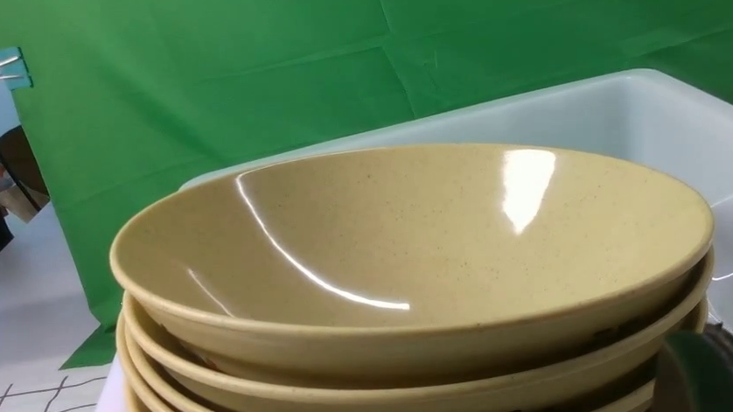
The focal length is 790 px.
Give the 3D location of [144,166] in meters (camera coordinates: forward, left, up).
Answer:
(0.680, 0.185, 0.033)

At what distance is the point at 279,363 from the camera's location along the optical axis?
21.6 centimetres

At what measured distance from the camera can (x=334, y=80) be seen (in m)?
0.647

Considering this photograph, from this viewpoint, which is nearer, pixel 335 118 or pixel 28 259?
pixel 335 118

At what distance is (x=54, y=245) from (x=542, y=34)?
0.657 m

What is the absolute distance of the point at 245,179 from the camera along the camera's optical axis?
0.358 metres

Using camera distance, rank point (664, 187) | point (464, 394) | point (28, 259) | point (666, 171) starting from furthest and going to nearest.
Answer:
point (28, 259), point (666, 171), point (664, 187), point (464, 394)

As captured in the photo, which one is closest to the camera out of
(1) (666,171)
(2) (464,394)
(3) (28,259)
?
(2) (464,394)

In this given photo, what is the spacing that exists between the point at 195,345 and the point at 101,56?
1.531 feet

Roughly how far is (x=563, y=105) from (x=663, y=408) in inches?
20.54

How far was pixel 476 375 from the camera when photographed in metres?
0.207

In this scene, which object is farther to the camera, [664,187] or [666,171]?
[666,171]

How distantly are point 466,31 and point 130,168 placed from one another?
30.3 centimetres

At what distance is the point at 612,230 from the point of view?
1.042 ft

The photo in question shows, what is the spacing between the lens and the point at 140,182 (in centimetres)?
68.6

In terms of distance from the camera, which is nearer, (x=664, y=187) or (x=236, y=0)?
(x=664, y=187)

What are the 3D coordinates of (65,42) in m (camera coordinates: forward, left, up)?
(0.645, 0.237, 0.130)

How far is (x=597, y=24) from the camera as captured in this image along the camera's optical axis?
624mm

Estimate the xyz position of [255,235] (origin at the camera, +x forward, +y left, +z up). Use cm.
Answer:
(34.8, 4.8, -1.3)

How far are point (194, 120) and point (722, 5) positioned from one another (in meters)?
0.439

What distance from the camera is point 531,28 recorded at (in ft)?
2.054

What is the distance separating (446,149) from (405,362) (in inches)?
7.91

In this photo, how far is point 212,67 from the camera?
2.123ft
